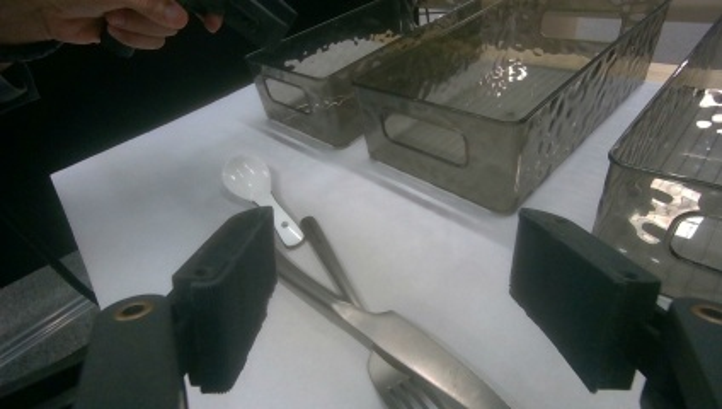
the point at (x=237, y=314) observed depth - 2.8 inches
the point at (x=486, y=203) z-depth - 10.7 inches
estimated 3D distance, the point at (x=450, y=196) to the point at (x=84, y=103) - 46.0 inches
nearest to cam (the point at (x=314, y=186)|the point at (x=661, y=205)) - the point at (x=661, y=205)
